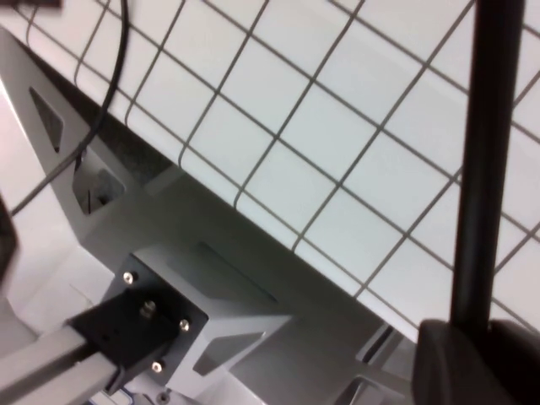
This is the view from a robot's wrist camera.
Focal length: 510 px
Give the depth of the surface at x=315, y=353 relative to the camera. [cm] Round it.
64cm

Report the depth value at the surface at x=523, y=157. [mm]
305mm

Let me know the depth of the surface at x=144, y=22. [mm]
378mm

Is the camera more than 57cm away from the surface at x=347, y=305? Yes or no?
yes

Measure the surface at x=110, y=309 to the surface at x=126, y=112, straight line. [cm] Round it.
15cm

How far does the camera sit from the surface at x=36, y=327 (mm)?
633mm

